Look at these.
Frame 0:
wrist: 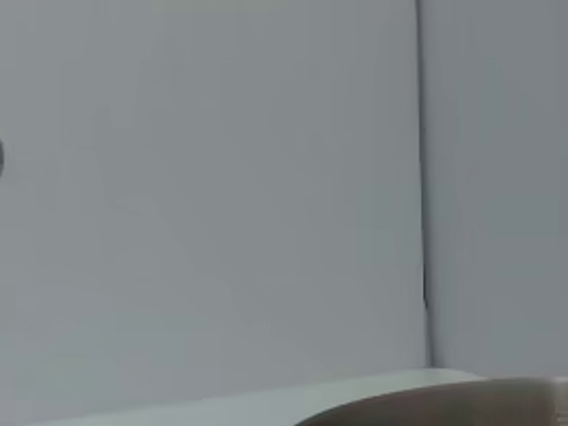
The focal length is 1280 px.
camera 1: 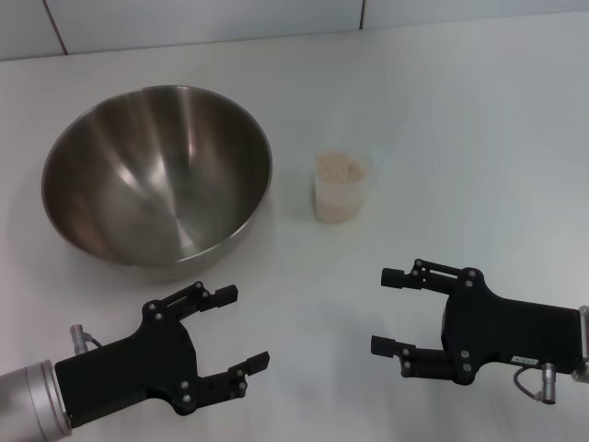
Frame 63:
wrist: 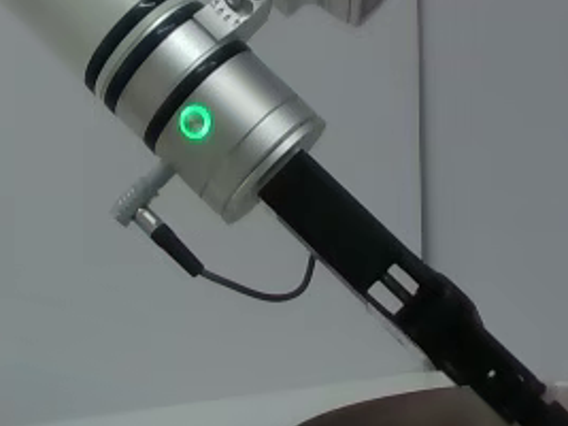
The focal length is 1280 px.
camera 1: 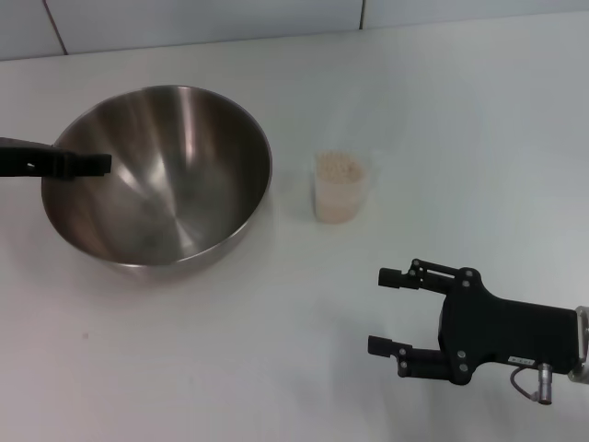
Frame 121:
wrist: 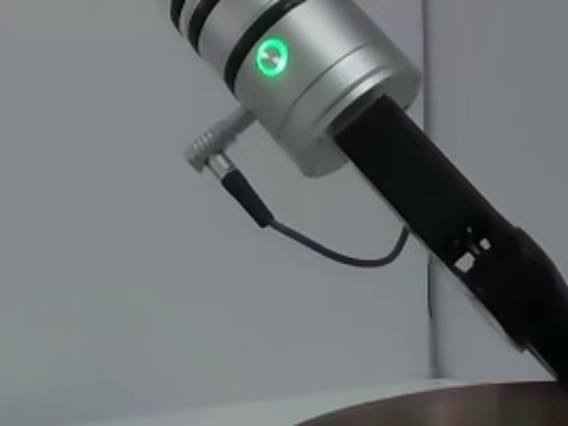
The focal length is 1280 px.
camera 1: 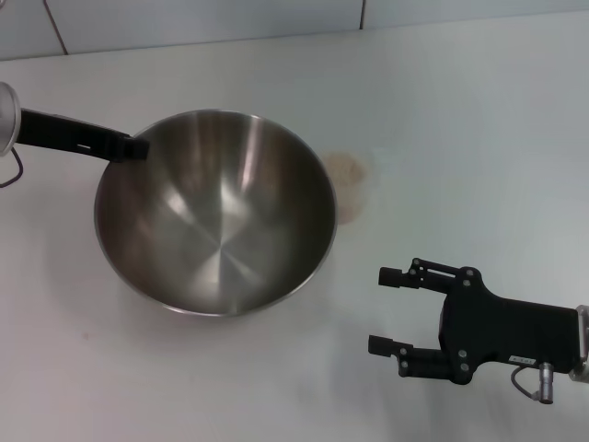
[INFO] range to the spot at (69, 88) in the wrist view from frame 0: 88.2 cm
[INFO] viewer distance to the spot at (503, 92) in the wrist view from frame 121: 92.8 cm
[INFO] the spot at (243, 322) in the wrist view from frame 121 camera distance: 95.2 cm
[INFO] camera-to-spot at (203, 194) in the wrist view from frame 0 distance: 93.3 cm
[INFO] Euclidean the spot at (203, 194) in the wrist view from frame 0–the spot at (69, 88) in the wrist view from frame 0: 12.7 cm
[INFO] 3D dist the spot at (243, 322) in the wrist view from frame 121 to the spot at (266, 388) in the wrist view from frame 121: 5.5 cm
